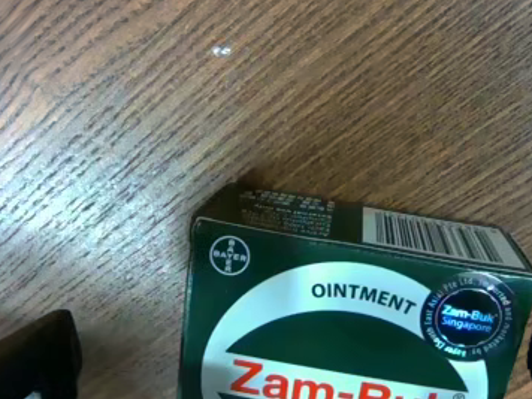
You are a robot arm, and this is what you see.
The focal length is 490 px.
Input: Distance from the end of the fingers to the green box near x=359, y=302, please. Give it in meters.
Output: 0.012 meters
